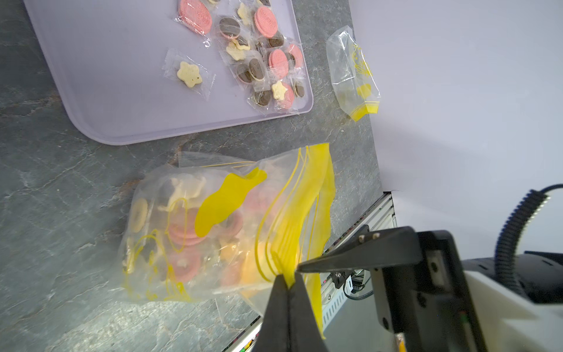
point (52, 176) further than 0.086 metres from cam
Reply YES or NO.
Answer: YES
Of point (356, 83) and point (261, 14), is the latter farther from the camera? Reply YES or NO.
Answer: NO
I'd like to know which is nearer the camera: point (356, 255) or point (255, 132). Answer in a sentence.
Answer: Point (356, 255) is nearer the lens.
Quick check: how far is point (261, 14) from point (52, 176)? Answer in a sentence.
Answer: I'd say 0.345 metres.
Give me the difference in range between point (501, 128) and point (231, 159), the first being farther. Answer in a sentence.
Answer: It's 0.190 metres farther away.
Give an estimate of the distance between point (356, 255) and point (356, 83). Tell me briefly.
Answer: Close to 0.457 metres.
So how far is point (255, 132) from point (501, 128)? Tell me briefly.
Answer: Around 0.619 metres.
